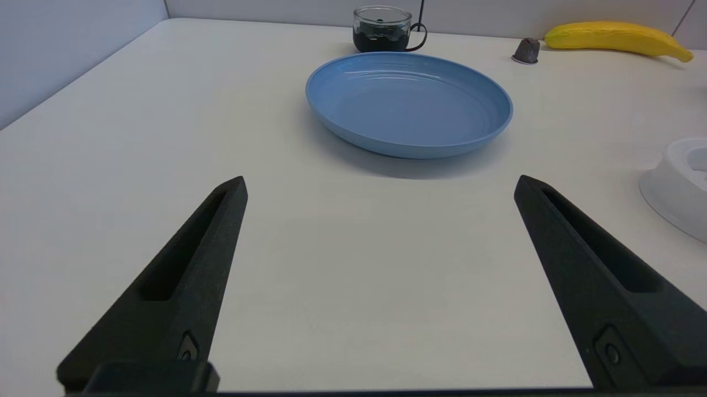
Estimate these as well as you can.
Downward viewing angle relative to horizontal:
42°
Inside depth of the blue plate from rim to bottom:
2.5 cm
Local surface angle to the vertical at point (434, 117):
88°
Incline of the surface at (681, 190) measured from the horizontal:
88°
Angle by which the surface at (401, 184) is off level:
0°
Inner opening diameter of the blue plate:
19.1 cm
